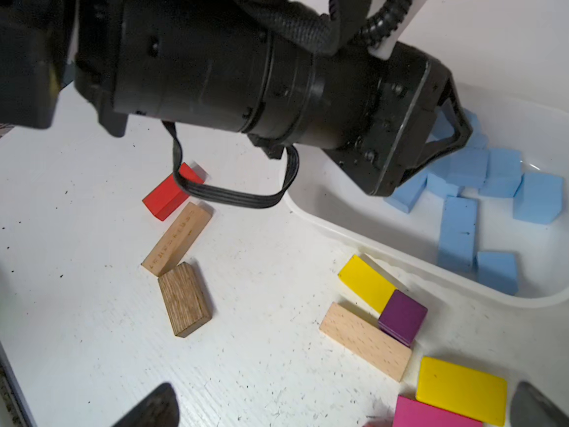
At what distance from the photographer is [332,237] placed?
319 millimetres

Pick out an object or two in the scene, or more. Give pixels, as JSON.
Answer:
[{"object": "red block", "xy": [171, 194]}]

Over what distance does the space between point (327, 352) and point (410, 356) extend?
2.75 inches

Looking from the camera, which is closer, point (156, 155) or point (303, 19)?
point (303, 19)

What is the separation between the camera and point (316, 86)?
0.14m

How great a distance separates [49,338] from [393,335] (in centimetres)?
34.2

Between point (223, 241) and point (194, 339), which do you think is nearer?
point (194, 339)

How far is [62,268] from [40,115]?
13.91 inches

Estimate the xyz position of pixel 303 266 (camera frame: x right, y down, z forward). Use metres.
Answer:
(0.021, 0.047, 0.321)

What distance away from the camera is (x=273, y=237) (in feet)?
1.13

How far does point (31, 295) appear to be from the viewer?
0.41 meters

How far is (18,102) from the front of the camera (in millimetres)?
109

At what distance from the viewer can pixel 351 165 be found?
17.5cm

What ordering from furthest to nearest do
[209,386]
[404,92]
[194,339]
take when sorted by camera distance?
[194,339] > [209,386] > [404,92]

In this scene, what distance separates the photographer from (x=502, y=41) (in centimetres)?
35.7

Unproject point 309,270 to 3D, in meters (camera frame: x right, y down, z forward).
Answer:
(0.027, 0.050, 0.317)

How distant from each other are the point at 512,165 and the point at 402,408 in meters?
0.21

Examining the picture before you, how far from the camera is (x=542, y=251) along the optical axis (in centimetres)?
25.2
